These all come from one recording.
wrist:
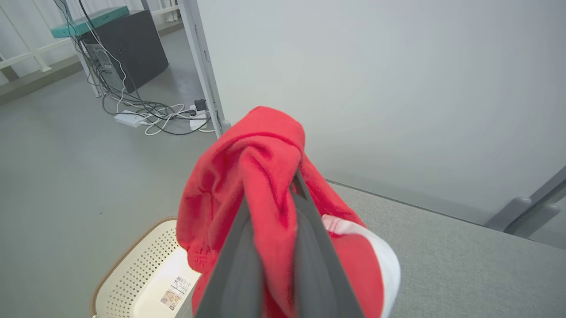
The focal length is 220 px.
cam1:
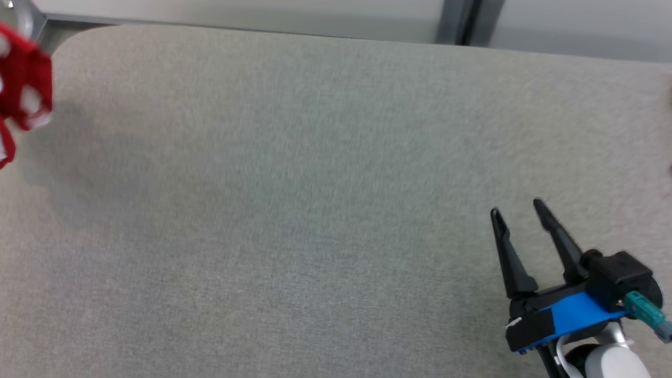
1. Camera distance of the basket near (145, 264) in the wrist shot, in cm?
60.3 cm.
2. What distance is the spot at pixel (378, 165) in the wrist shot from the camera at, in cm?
67.5 cm.
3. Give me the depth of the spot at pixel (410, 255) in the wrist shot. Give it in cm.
33.3 cm.
